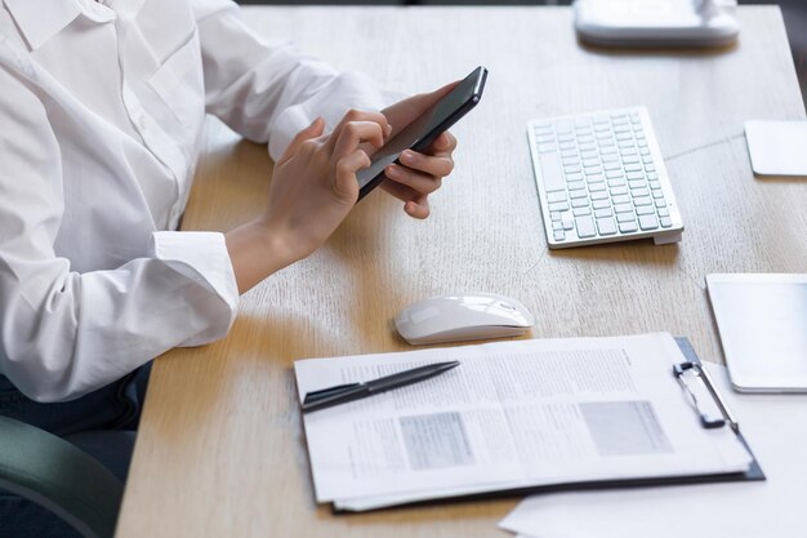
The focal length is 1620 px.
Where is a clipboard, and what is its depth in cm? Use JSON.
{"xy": [622, 484], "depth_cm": 118.2}
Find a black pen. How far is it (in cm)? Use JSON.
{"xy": [371, 386], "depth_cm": 125.1}
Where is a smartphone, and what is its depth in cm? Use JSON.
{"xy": [424, 129], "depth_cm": 139.7}
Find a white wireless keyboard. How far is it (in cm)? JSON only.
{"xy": [602, 179], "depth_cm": 148.1}
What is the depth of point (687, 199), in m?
1.483
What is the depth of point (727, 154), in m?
1.547
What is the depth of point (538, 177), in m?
1.502
